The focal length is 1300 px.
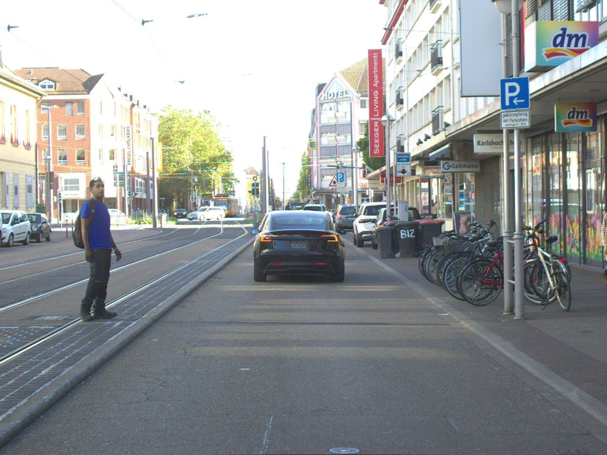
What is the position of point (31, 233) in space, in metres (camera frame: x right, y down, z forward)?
(-12.33, 0.28, 59.17)

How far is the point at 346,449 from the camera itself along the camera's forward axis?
850 centimetres

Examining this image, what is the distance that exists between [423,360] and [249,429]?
4.64m

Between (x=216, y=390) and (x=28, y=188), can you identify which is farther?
(x=28, y=188)

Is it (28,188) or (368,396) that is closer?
(368,396)

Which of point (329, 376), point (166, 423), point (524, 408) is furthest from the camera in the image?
point (329, 376)

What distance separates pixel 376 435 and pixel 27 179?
230 ft

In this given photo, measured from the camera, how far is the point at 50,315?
18176 millimetres

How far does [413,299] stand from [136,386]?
439 inches

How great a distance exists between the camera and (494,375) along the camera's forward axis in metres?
12.2

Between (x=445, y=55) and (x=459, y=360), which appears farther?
(x=445, y=55)

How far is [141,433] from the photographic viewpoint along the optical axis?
8.96m

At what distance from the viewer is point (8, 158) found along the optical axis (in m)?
72.3

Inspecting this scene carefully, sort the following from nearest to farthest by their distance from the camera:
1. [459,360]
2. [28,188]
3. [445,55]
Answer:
[459,360] < [445,55] < [28,188]

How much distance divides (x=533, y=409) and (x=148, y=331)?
6411mm

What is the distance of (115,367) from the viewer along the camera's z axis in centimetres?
1254

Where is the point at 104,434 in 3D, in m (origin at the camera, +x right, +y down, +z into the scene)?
(-1.38, 1.42, 9.01)

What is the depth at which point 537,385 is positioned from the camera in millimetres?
11619

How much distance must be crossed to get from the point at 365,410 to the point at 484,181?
37.5 meters

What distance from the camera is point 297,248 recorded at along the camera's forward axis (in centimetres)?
2508

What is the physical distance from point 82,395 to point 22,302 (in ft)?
34.2

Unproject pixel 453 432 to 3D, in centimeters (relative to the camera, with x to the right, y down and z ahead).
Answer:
(105, 142, 907)

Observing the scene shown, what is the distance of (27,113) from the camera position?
78.1 m
